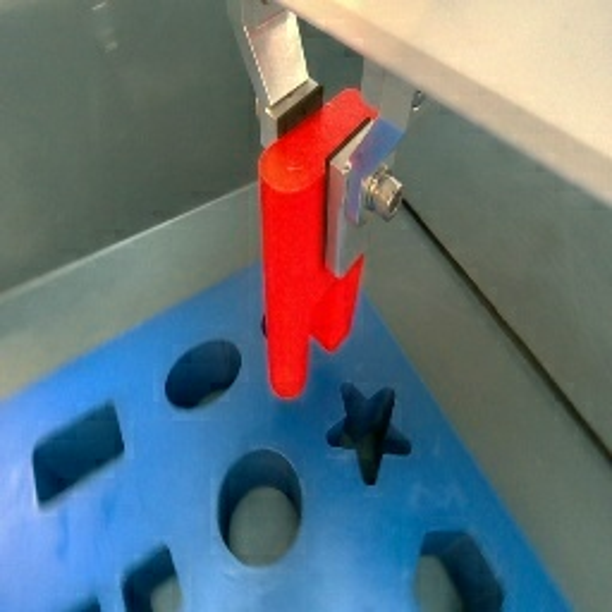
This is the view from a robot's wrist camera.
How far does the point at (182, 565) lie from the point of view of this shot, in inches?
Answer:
around 6.8 in
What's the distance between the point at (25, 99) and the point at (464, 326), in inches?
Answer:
around 14.0 in
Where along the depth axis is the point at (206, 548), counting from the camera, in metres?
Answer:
around 0.177 m
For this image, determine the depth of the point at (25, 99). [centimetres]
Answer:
around 26.3 cm
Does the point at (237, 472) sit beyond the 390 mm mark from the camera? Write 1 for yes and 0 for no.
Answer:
0
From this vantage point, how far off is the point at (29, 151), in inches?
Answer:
around 10.9 in
